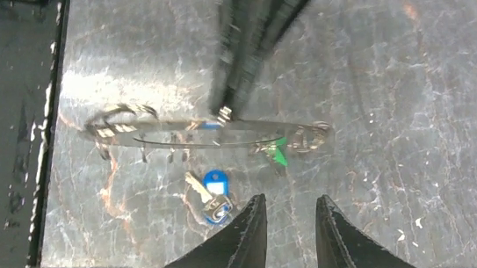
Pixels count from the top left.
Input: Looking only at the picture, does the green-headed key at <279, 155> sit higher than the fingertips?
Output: yes
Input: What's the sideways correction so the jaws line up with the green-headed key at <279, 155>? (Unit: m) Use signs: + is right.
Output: -0.013
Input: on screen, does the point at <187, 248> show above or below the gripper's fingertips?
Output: below
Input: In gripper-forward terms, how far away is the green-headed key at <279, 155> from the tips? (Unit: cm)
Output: 15.3
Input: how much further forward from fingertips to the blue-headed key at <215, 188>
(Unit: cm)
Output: 11.7
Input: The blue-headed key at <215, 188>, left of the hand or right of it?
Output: left
